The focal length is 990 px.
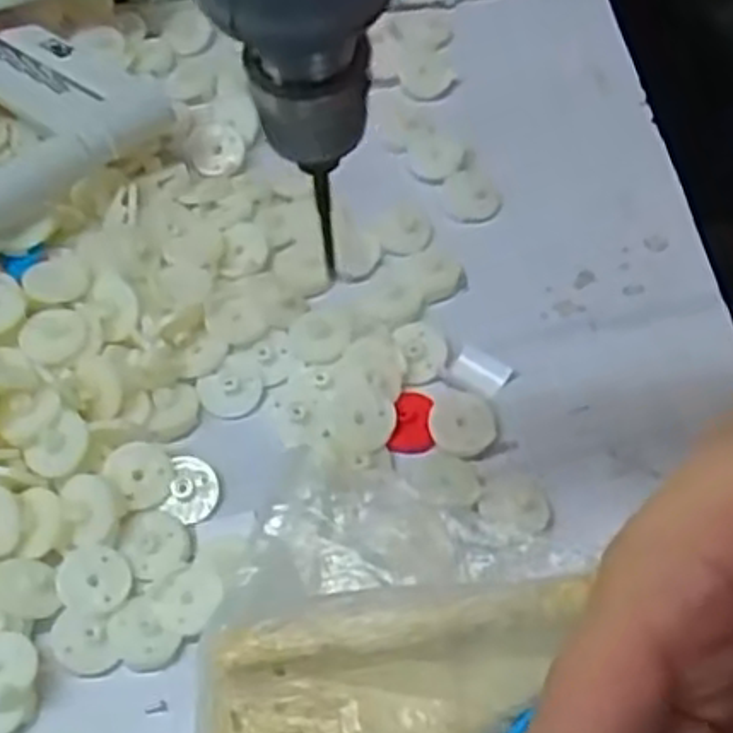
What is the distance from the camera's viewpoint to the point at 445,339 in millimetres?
367

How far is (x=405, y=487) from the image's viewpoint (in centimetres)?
32.0

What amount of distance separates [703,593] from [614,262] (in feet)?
0.766

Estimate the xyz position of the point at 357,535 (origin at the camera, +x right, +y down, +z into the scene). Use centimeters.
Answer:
(-0.3, 5.2, 30.3)

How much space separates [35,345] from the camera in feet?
1.154

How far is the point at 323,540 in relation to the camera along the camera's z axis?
0.988ft

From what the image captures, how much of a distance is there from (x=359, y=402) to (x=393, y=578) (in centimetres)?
7.3

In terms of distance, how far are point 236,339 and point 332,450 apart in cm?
5.8

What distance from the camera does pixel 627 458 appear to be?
13.40 inches

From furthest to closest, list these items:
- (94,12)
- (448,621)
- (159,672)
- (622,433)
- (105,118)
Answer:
(94,12) > (105,118) > (622,433) > (159,672) > (448,621)

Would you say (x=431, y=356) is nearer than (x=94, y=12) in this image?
Yes

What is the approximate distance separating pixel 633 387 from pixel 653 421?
0.050 ft

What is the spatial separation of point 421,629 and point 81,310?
0.173m

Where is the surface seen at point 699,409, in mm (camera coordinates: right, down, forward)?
(116, 15, 347)

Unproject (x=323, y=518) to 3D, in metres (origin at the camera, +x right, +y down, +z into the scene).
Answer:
(-0.013, 0.047, 0.304)

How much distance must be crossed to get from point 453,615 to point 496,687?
25 millimetres

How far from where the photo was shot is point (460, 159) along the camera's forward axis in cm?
41.8

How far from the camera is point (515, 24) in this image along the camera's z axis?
1.532ft

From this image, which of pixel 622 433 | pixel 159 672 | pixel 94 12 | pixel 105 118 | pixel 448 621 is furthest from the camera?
pixel 94 12

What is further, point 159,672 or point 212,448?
point 212,448

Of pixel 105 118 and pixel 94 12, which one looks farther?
pixel 94 12

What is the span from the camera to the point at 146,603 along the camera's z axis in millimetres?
307

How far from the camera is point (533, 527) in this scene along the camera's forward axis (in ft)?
1.044
